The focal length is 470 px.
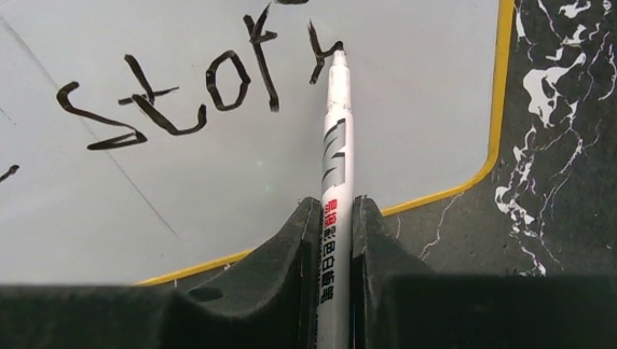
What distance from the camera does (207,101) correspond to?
0.19 metres

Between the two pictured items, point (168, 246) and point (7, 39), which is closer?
point (7, 39)

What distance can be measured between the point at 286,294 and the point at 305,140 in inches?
5.37

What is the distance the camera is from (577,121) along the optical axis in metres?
0.29

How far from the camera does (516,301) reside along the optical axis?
1.29 inches

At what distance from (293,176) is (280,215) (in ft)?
0.10

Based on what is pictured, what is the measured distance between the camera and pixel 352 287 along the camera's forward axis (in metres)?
0.11

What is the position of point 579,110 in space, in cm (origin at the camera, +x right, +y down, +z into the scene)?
(18.2, -4.3, 29.3)

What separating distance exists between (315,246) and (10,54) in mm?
120

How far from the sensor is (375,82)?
0.19 m

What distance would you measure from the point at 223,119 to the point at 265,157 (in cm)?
3.0

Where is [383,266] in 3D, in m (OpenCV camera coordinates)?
(0.014, 0.017, 0.088)

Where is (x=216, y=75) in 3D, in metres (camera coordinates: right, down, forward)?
(-0.034, -0.037, 0.177)

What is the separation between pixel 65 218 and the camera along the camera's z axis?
0.22 m

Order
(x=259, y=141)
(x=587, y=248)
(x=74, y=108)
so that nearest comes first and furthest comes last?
(x=74, y=108) < (x=259, y=141) < (x=587, y=248)

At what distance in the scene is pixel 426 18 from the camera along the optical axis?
0.17 m

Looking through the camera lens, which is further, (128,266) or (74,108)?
(128,266)

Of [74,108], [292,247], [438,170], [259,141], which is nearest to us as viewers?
[292,247]

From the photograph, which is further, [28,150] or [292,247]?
[28,150]

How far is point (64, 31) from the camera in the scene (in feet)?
0.51

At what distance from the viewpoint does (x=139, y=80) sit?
174 millimetres

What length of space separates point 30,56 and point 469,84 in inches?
6.50

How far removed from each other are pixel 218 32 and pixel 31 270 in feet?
0.54
